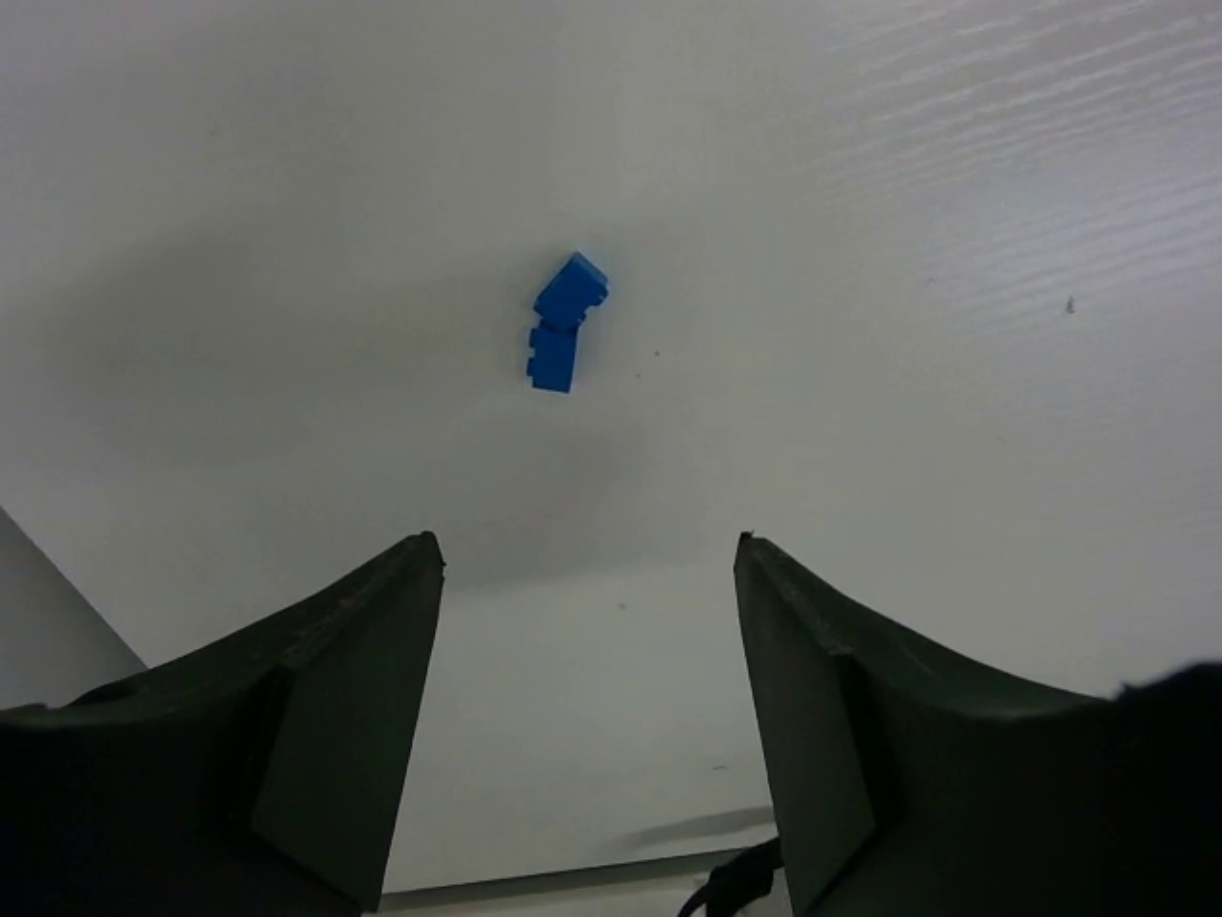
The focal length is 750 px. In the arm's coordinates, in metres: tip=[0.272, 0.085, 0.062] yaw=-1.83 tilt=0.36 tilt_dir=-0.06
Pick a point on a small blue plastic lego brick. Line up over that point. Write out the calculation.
Small blue plastic lego brick: at (575, 291)
Spot straight below the gripper: (608, 417)
Gap right in the image ≈ -0.008 m
Gap up in the image ≈ 0.036 m
Image right, in the arm's axes = (cos(yaw), sin(yaw)) = (cos(-1.83), sin(-1.83)) = (-0.256, -0.967)
Image up, in the arm's axes = (-sin(yaw), cos(yaw)) = (0.967, -0.256)
Move = gap right * image right + gap up * image up = -0.008 * (-0.256, -0.967) + 0.036 * (0.967, -0.256) = (0.037, -0.001) m
Target = tip + move = (0.272, 0.085) + (0.037, -0.001) = (0.309, 0.084) m
Length of the move = sqrt(0.037^2 + (-0.001)^2) = 0.037 m
Already lined up (within 0.02 m)? 0.037 >= 0.02, so no
